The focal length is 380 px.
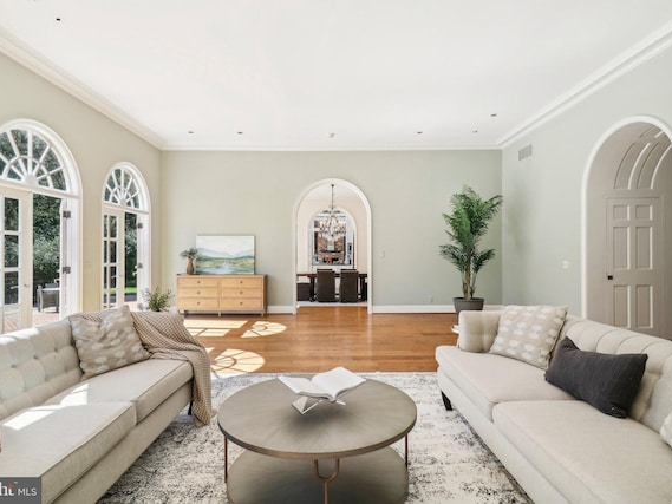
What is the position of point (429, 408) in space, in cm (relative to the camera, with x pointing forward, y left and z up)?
(294, -72, -122)

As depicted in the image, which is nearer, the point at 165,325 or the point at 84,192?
the point at 165,325

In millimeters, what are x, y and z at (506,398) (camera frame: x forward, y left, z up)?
(2097, -942, -811)

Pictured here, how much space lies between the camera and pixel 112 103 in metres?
5.13

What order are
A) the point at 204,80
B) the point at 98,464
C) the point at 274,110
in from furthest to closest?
the point at 274,110
the point at 204,80
the point at 98,464

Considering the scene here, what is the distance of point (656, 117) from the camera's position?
360cm

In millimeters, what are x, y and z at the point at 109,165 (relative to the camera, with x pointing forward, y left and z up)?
(5415, 3220, 1224)

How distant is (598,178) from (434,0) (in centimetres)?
310

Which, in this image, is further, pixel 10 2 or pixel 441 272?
pixel 441 272

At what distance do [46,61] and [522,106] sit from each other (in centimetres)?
575

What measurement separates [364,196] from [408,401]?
5432 mm

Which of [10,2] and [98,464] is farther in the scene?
[10,2]

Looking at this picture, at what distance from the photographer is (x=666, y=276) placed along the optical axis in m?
4.68

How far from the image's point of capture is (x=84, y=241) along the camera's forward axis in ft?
15.9

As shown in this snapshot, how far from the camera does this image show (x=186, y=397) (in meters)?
2.68

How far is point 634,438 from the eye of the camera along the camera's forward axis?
1588 mm

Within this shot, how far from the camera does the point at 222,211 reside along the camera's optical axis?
23.7 ft

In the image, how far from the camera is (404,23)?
10.8 feet

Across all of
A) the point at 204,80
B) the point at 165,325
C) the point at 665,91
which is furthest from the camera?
the point at 204,80

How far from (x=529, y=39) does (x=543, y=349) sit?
2.86 meters

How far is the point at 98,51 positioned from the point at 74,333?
2.89 meters

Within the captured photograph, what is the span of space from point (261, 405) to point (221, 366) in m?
2.26

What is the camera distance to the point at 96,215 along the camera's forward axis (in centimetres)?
511
